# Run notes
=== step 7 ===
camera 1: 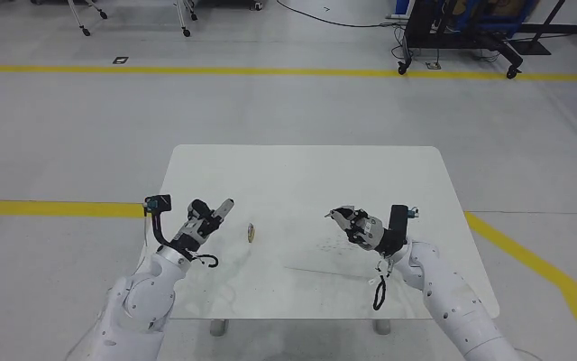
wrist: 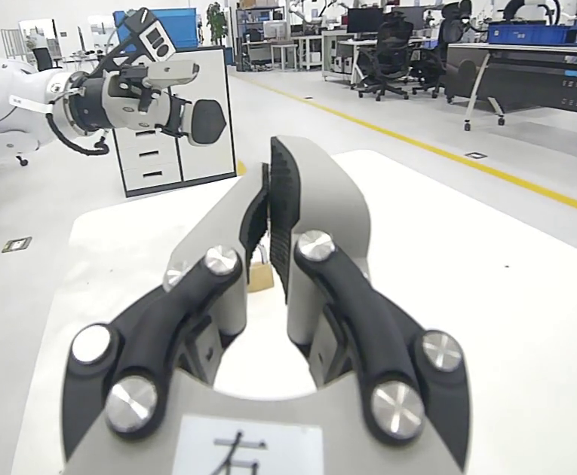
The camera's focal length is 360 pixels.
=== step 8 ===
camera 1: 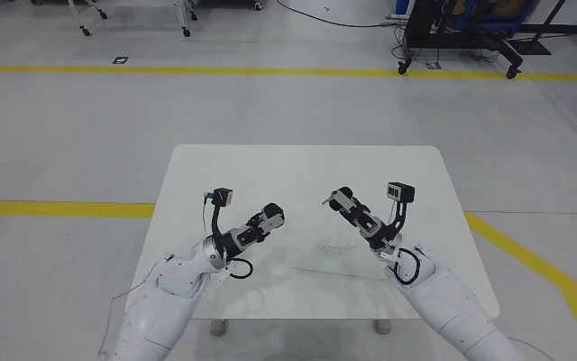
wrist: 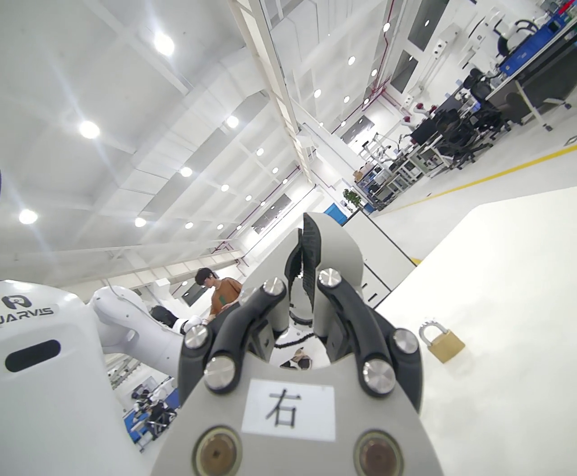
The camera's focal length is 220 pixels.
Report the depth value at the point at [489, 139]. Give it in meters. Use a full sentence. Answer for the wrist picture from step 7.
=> From the lens, the point at [489, 139] is about 2.86m away.
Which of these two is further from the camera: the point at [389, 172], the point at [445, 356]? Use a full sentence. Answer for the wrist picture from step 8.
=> As for the point at [389, 172] and the point at [445, 356], the farther away is the point at [389, 172].
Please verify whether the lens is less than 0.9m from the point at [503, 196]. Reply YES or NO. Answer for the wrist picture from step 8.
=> NO
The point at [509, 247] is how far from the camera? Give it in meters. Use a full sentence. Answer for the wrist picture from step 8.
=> The point at [509, 247] sits 0.38m from the camera.
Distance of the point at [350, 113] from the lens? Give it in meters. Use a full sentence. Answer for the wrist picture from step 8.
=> The point at [350, 113] is at a depth of 5.89m.
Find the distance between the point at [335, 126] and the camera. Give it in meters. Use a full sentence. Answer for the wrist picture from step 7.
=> The estimated depth of the point at [335, 126] from the camera is 3.35m.
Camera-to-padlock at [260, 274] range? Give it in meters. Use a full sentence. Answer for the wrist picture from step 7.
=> From where the picture was taken, the padlock at [260, 274] is about 0.42m away.
